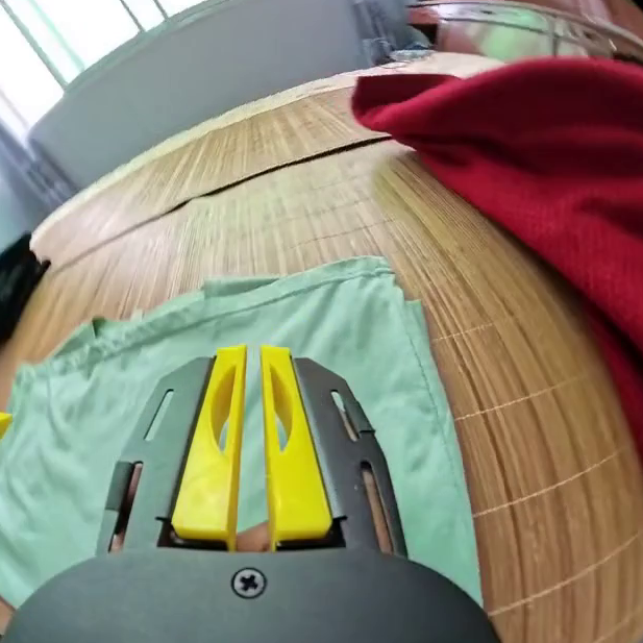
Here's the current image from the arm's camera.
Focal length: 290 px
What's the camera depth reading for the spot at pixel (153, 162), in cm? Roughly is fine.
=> 109
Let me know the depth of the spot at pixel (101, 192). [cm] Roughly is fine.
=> 109
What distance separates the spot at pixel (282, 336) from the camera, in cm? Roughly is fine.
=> 31
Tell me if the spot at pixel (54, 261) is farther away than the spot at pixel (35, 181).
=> no
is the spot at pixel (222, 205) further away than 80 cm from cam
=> no
